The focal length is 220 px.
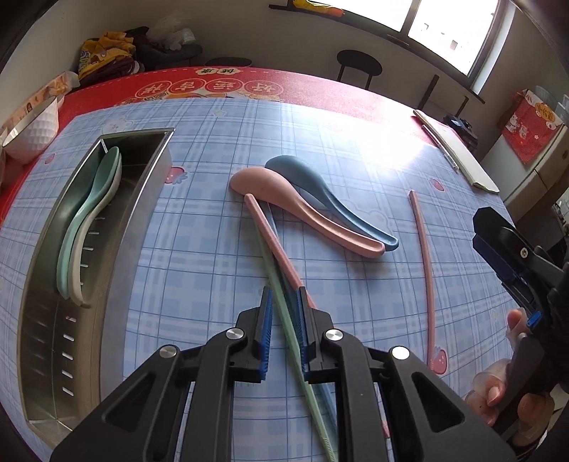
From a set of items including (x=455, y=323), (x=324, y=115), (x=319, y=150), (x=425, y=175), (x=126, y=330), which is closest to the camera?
(x=126, y=330)

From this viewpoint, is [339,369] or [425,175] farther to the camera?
[425,175]

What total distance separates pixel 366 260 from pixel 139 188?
0.605ft

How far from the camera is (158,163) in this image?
15.2 centimetres

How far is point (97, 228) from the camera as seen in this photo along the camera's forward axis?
5.64 inches

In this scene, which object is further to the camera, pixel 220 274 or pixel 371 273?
pixel 371 273

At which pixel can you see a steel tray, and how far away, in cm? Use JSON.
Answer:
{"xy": [149, 185], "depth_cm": 14.3}

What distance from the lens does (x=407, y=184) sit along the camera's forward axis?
9.62 inches

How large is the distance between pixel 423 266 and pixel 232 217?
0.184 m

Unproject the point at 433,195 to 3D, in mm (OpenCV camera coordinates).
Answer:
(208, -56, 247)

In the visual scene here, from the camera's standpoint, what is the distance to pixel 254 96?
30.0cm

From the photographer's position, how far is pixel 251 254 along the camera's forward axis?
16.0 centimetres

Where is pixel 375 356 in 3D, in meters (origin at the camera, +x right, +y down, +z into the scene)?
(0.035, 0.046, 0.069)

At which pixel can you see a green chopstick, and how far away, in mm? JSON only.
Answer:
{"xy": [281, 313], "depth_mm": 137}

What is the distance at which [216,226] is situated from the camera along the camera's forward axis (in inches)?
6.58

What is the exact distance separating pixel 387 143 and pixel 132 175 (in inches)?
13.56

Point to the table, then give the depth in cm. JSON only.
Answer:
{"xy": [221, 117], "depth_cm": 25.0}

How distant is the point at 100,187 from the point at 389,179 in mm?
311

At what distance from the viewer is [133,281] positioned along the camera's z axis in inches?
5.15

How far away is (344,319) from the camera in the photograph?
0.477ft
